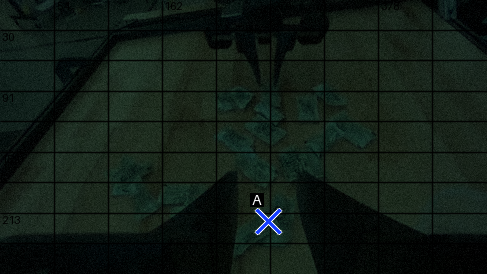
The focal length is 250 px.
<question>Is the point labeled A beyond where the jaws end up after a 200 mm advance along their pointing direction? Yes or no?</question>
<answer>No.</answer>
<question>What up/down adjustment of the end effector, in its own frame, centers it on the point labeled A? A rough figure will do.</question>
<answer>Down by 106 mm.</answer>
